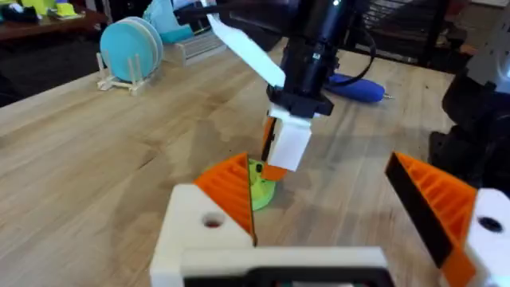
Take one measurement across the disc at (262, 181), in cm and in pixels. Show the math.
Real span ≈ 6.1 cm
Opposite edges: (261, 161), (264, 206)
Span in the image = √((264 − 261)² + (206 − 161)²) = 45 px
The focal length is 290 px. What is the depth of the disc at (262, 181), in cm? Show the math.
Depth = focal length × real span ÷ span in the image = 290 × 6.1 ÷ 45 = 39.3 cm
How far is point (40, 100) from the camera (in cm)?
54.4
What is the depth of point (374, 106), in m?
0.628
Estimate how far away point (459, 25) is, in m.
1.636
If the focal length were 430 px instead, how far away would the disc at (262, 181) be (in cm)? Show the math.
Depth = focal length × real span ÷ span in the image = 430 × 6.1 ÷ 45 = 58.3 cm
